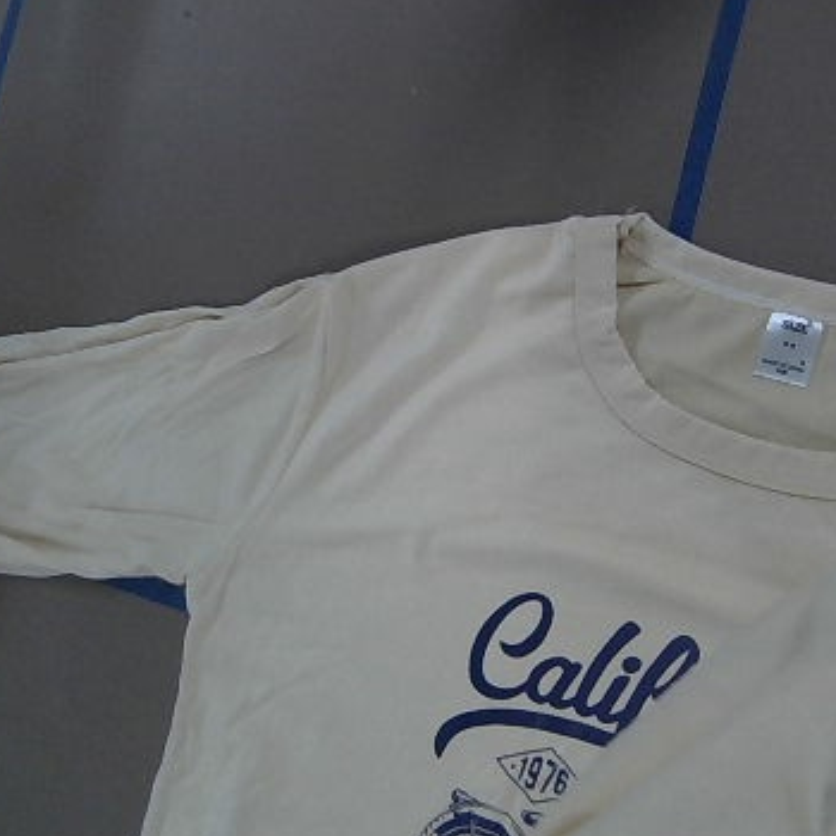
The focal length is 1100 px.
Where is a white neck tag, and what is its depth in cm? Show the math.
Location: (791, 342)
Edge pixels: (781, 380), (798, 315)
Size in the image = √((798 - 781)² + (380 - 315)²) = 67 px
Real size ≈ 2.6 cm
Distance = focal length × real size / size in the image = 1100 × 2.6 / 67 = 42.7 cm
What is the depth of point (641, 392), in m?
0.45
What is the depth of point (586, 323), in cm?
46.1
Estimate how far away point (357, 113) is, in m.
0.52
